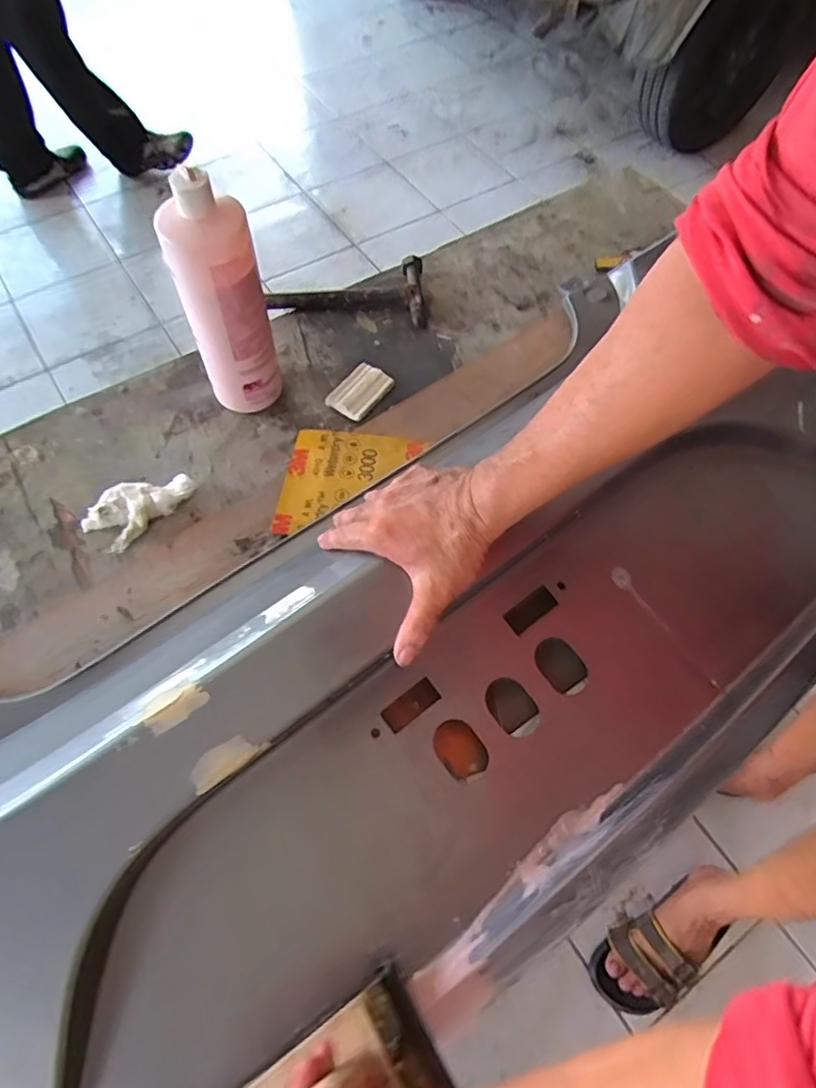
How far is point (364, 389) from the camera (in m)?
0.712
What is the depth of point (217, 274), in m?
0.577
